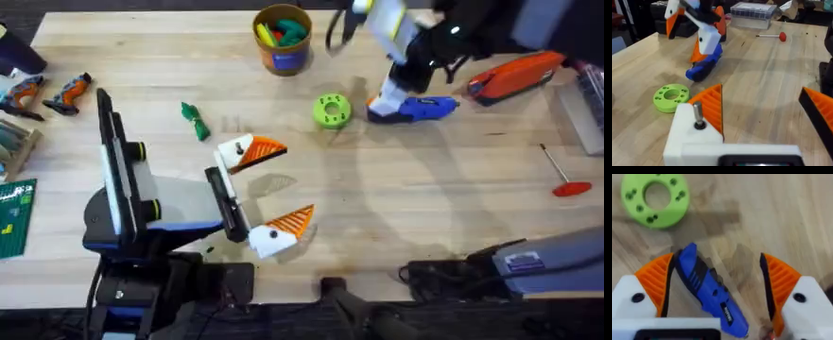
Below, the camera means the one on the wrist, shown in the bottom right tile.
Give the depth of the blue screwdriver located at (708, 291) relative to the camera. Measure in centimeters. I'd say 26.8 centimeters.
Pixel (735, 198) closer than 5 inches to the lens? No
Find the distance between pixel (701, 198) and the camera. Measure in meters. Roughly 0.265 meters from the viewpoint.
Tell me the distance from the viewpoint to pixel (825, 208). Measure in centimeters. Roughly 34.8 centimeters from the viewpoint.
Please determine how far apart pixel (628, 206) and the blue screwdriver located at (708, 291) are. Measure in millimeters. Estimated: 167 millimeters.
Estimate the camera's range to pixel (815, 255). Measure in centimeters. It's about 37.0 centimeters away.
